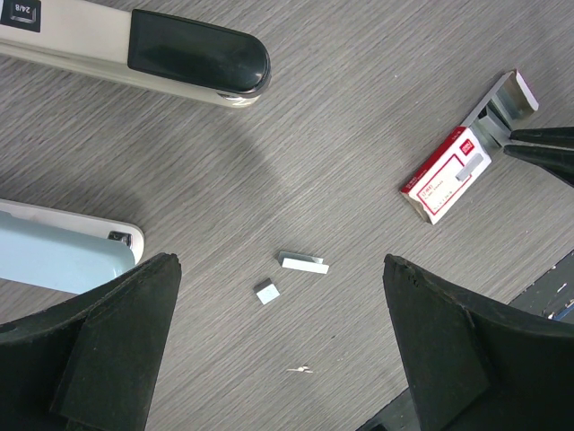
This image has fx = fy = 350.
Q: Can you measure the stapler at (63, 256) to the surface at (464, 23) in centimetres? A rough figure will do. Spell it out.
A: twenty-nine centimetres
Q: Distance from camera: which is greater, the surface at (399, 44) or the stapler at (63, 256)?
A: the surface at (399, 44)
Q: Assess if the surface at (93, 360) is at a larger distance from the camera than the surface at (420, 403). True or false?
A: false
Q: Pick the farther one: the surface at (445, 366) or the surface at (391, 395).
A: the surface at (391, 395)
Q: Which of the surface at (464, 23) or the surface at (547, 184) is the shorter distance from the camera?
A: the surface at (464, 23)
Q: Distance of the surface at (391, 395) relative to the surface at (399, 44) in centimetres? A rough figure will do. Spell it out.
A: thirty-one centimetres
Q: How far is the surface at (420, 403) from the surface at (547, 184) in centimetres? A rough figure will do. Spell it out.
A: twenty-nine centimetres
